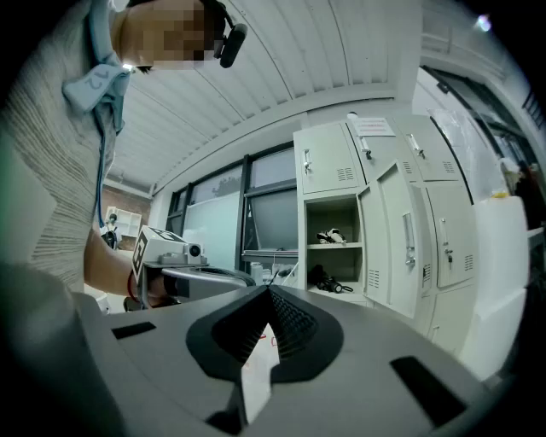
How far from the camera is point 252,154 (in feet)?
6.870

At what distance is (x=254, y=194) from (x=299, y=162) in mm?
1198

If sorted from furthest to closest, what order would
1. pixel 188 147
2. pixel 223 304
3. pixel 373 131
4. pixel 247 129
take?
pixel 188 147
pixel 247 129
pixel 373 131
pixel 223 304

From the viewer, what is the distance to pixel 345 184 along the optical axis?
21.43 inches

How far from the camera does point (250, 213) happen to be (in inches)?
71.16

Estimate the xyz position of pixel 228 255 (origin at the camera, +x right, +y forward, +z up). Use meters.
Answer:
(-0.640, 1.773, -0.560)

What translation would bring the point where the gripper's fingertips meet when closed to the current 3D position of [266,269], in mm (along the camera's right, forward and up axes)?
(-62, 1330, -555)

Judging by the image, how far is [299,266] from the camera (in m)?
0.552

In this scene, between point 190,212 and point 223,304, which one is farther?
point 190,212

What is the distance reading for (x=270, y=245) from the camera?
1.566 meters

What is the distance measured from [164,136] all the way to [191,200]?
1.574 meters

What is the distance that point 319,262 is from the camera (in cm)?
83.1

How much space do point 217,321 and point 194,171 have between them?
10.745 ft

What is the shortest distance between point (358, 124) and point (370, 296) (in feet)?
2.730

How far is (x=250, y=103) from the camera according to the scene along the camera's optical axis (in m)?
1.501

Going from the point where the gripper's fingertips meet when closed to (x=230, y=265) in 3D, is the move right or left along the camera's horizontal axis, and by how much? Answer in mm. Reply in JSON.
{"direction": "left", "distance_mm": 579}

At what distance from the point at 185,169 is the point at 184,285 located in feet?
11.017

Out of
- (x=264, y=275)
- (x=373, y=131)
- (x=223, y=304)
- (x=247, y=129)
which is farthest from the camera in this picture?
(x=247, y=129)

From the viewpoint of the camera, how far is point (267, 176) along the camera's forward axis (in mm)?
1870

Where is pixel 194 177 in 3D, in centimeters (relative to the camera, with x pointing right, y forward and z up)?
(-192.4, 285.7, 96.7)

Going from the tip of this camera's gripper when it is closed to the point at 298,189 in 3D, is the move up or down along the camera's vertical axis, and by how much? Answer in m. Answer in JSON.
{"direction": "up", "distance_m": 0.192}

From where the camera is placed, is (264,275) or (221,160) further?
(221,160)

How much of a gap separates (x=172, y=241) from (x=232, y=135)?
2301 millimetres

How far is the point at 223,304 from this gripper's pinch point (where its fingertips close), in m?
0.042

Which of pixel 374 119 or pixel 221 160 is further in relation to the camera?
pixel 221 160

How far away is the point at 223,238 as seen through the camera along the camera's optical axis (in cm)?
190.9

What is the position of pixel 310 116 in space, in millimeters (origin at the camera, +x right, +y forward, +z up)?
(486, 1358, 1271)
